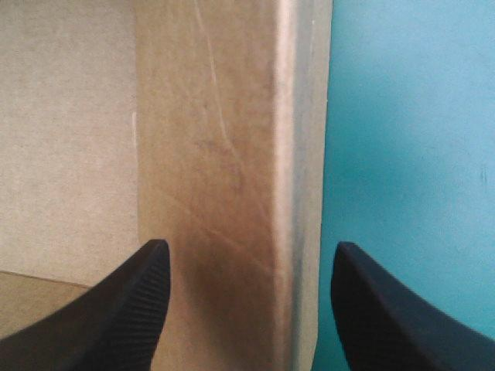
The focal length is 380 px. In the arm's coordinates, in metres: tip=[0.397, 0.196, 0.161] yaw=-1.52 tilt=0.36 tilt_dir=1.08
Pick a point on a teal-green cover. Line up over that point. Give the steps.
Teal-green cover: pixel (410, 185)
Spot straight below the gripper: (293, 207)
Gap right in the image ≈ 0.053 m
Gap up in the image ≈ 0.015 m
Image right, in the arm's axes = (cos(yaw), sin(yaw)) = (cos(-1.52), sin(-1.52)) = (0.051, -0.999)
Image up, in the arm's axes = (-sin(yaw), cos(yaw)) = (0.999, 0.051)
Move = gap right × image right + gap up × image up = 0.053 × (0.051, -0.999) + 0.015 × (0.999, 0.051) = (0.018, -0.052) m
Target = tip + move = (0.397, 0.196) + (0.018, -0.052) = (0.415, 0.144) m
Distance to move = √(0.018² + (-0.052)²) = 0.055 m
Already lined up (within 0.02 m)? 0.055 ≥ 0.02, so no
